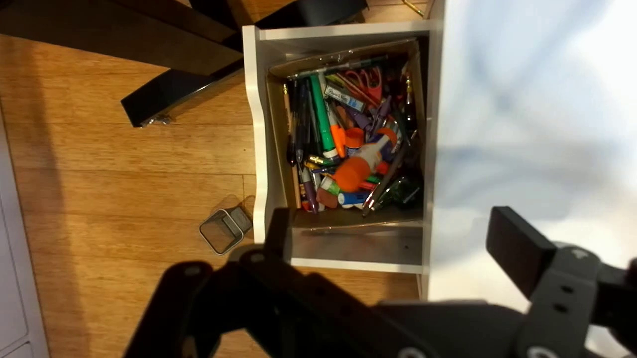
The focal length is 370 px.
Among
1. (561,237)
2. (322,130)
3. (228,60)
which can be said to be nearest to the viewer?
(561,237)

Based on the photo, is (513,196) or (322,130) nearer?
(513,196)

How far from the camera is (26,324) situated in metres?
1.206

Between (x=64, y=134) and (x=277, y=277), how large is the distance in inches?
49.64

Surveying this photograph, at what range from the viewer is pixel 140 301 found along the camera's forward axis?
1.158 metres

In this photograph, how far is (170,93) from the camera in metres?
0.880

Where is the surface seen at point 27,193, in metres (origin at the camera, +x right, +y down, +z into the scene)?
(-0.936, 0.037, 1.163)

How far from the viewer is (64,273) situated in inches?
46.97

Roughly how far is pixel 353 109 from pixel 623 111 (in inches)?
15.59

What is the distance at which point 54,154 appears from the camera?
111.5 cm

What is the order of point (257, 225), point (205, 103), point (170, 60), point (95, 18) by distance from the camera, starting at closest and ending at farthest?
point (95, 18), point (257, 225), point (170, 60), point (205, 103)

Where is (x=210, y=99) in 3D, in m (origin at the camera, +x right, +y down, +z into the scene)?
(-0.300, -0.222, 0.987)

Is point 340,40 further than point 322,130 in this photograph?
No

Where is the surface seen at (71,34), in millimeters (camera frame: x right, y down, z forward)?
(-285, -168, 417)

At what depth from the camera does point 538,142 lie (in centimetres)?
17.8

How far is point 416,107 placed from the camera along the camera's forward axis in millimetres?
509

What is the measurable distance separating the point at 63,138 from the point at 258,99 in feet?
3.028

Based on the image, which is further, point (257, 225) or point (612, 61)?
point (257, 225)

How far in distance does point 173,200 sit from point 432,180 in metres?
0.995

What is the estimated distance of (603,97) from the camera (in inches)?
6.62

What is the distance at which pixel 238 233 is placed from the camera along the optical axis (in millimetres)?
982

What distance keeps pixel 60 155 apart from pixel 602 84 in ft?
4.329

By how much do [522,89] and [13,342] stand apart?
1.563 meters
